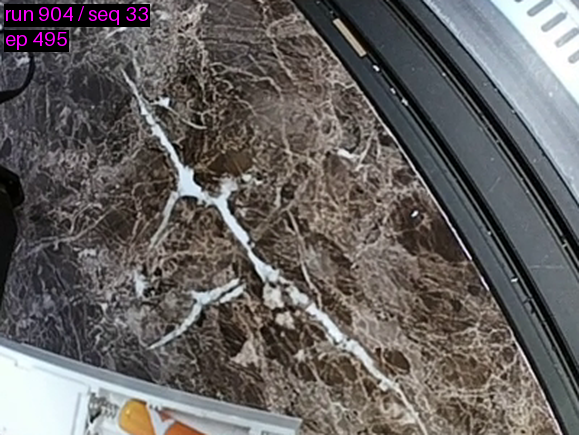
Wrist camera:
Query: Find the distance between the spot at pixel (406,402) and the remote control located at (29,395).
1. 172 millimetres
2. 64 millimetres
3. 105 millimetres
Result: 1. 172 millimetres
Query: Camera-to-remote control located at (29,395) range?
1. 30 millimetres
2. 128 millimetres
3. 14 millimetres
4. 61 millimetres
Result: 2. 128 millimetres
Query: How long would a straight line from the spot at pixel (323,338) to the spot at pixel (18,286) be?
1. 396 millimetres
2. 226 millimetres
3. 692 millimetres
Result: 2. 226 millimetres
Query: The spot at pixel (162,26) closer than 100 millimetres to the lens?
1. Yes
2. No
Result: 2. No
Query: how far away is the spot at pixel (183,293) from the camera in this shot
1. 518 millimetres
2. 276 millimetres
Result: 2. 276 millimetres
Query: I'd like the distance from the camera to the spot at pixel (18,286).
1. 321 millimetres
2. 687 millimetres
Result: 1. 321 millimetres
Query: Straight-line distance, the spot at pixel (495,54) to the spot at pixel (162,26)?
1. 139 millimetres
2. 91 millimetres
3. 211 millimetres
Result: 3. 211 millimetres
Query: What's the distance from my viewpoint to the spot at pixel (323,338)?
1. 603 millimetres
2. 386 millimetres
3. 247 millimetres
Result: 3. 247 millimetres
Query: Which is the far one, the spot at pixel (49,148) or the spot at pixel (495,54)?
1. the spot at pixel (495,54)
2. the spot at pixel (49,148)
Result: 2. the spot at pixel (49,148)
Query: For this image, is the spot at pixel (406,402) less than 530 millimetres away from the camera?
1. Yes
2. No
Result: 1. Yes
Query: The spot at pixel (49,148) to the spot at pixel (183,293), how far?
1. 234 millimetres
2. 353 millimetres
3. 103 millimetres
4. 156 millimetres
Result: 4. 156 millimetres
